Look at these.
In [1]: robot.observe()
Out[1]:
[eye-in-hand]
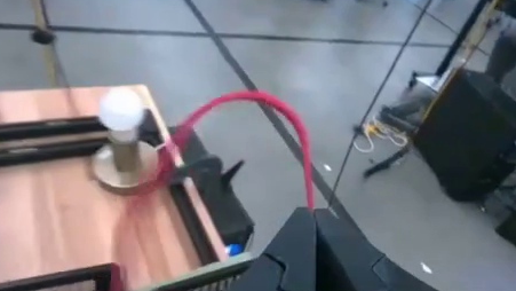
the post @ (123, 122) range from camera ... 1.6 ft
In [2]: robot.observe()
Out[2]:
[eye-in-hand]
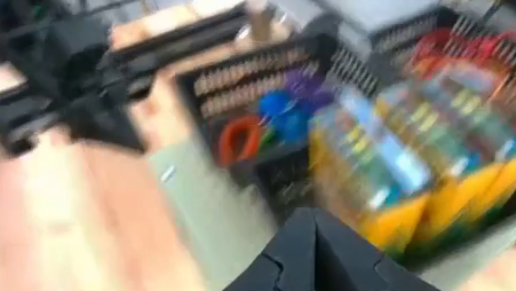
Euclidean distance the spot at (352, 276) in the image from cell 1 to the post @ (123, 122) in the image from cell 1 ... 1.6 ft
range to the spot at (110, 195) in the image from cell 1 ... 1.8 ft
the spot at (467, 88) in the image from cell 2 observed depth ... 0.6 ft
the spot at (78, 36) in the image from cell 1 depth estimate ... 8.3 ft
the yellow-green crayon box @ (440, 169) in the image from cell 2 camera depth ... 0.6 ft
